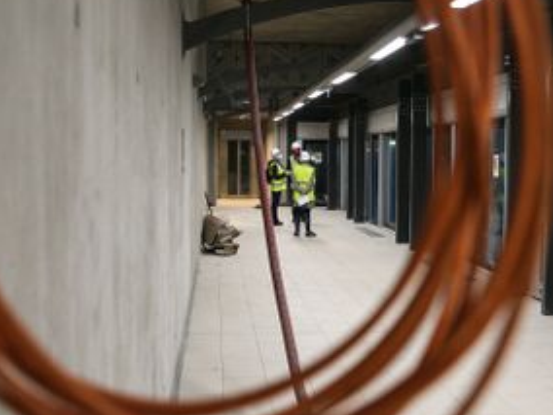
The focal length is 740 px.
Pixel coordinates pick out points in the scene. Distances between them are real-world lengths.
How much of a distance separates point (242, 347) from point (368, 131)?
10703mm

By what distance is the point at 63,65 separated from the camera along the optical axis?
1.26 m

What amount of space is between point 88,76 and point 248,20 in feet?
3.35

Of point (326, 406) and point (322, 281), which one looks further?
point (322, 281)

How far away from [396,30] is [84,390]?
6168 millimetres

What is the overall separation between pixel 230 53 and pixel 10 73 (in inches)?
473

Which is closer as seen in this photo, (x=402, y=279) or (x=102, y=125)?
(x=402, y=279)

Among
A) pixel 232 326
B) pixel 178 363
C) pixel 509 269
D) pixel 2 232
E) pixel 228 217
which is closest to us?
pixel 509 269

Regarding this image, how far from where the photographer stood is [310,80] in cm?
1128

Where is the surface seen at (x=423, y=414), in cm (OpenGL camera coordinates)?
(90, -126, -448)

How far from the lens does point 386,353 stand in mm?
560

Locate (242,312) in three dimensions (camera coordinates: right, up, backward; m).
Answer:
(-0.33, -1.03, -7.30)

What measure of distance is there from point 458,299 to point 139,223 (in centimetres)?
196

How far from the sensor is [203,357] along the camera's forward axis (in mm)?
5664

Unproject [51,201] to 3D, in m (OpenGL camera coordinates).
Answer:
(-0.35, 0.01, -1.19)

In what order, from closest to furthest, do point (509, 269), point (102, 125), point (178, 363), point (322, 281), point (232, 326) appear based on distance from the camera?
point (509, 269), point (102, 125), point (178, 363), point (232, 326), point (322, 281)

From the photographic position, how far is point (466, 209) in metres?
0.55

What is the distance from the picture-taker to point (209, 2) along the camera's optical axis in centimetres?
783

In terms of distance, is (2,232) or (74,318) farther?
(74,318)

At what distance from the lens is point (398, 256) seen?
1135 centimetres

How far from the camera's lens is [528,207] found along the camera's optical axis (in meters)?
0.53

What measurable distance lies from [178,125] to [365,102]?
39.8ft

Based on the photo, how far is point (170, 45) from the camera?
12.1ft
